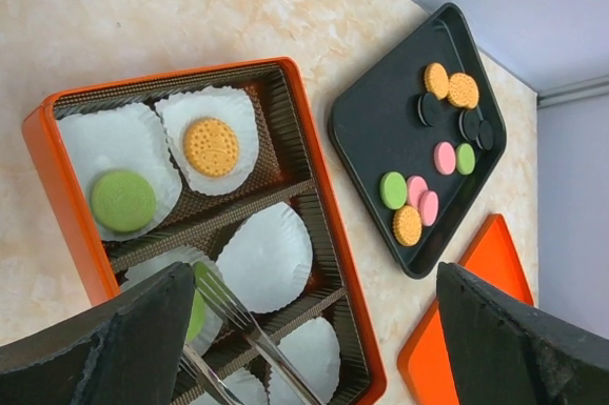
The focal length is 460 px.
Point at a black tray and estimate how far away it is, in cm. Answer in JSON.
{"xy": [381, 139], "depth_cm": 53.8}
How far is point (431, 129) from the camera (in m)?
0.613
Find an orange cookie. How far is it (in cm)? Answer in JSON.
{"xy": [211, 139], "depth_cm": 36.6}
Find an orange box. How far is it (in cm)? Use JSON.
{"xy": [40, 124], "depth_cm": 25.4}
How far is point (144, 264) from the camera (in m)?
0.321
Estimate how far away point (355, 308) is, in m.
0.426
